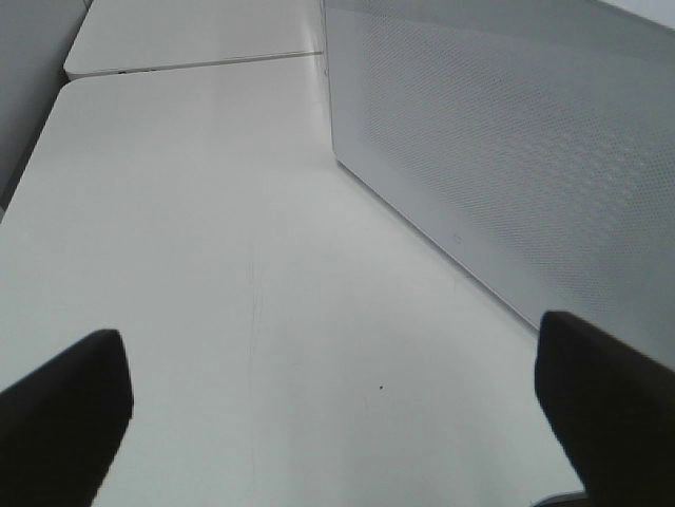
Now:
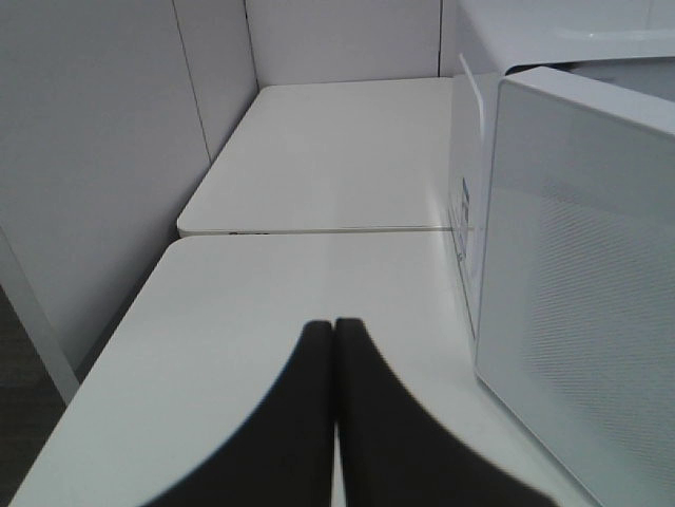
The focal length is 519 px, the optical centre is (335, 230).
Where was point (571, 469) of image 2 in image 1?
[396, 208]
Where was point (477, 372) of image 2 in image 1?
[336, 157]
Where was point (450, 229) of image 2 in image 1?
[320, 52]
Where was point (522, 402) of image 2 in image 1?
[364, 170]
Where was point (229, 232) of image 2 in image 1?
[117, 72]
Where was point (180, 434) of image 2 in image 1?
[105, 228]
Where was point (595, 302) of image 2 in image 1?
[392, 75]
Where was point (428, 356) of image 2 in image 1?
[301, 152]
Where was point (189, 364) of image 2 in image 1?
[102, 180]
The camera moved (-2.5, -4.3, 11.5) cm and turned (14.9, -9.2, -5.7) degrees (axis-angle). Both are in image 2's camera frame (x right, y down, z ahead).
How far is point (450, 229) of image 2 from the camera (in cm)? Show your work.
Same point in image 1: (320, 52)
Lens distortion: small
Corrected for the turn = (320, 52) rotated by (-14.9, 9.2, 5.7) degrees = (413, 196)
Disparity in x = 413 - 450 = -37 px
Pixels from centre = 413 - 335 = 78 px
Depth = (focal length * move right - pixels from centre * move ahead) / disparity = (519 * (-2.5) - 78 * 11.5) / (-37) = (-1297.5 - 897) / (-37) = -2194.5 / (-37) = 59.3 cm
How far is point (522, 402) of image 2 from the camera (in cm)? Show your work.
Same point in image 1: (364, 170)
Lens distortion: small
Corrected for the turn = (364, 170) rotated by (-14.9, 9.2, 5.7) degrees = (449, 314)
Disparity in y = 314 - 402 = -88 px
Pixels from centre = 314 - 230 = 84 px
Depth = (focal length * move down - pixels from centre * move ahead) / disparity = (519 * (-4.3) - 84 * 11.5) / (-88) = (-2231.7 - 966) / (-88) = -3197.7 / (-88) = 36.3 cm
